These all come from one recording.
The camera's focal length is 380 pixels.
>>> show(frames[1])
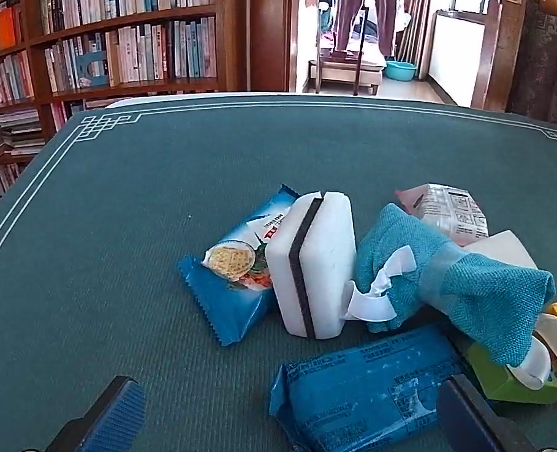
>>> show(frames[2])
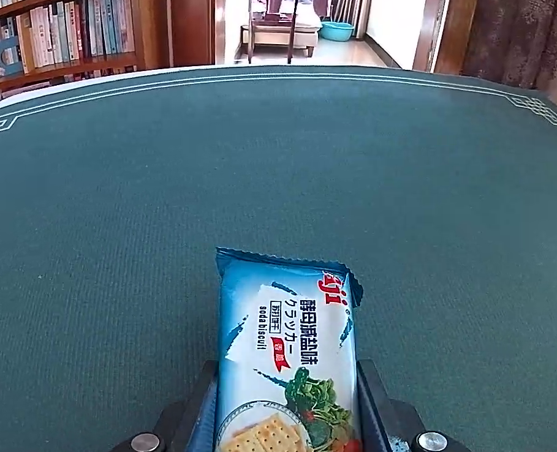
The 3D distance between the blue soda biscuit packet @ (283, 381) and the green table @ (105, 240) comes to 131 millimetres.
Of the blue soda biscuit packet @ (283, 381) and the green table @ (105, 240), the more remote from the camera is the green table.
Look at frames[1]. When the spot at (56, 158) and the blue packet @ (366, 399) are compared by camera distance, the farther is the spot at (56, 158).
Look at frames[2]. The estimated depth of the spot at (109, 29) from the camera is 937 millimetres.
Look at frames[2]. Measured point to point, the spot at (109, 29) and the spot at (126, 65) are 138 millimetres apart.
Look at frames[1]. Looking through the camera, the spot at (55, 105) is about 1287 millimetres away.
